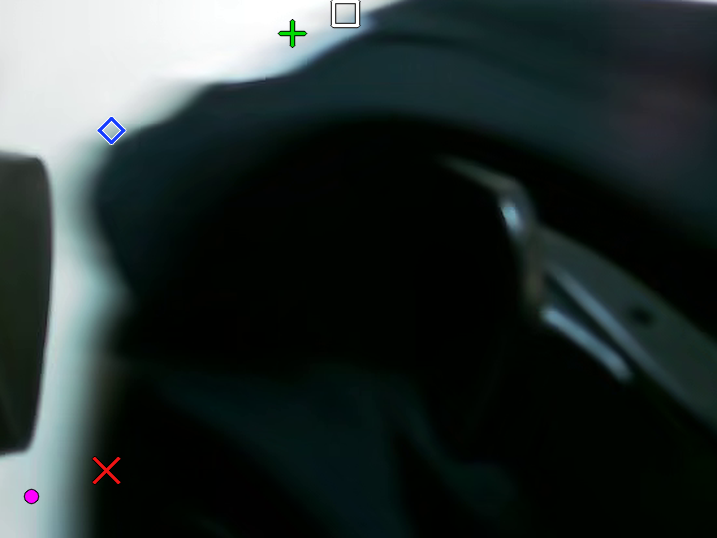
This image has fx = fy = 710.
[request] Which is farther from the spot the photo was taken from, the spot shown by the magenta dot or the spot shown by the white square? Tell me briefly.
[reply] The spot shown by the white square is more distant.
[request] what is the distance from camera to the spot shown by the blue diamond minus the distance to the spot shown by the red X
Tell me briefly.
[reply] 6.6 cm more distance.
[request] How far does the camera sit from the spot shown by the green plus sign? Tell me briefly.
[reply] It's roughly 26.7 cm from the lens.
